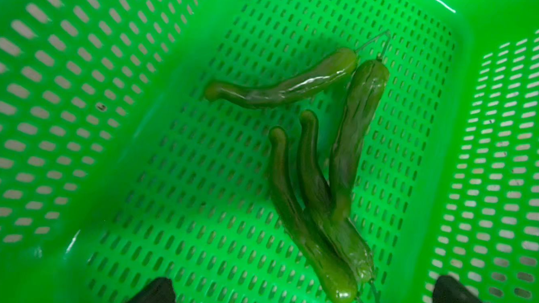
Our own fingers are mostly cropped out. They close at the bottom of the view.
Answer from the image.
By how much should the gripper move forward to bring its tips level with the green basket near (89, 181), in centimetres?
It's 5.7cm.
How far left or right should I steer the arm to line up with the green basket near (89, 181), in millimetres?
For the green basket near (89, 181): 113mm to the left.
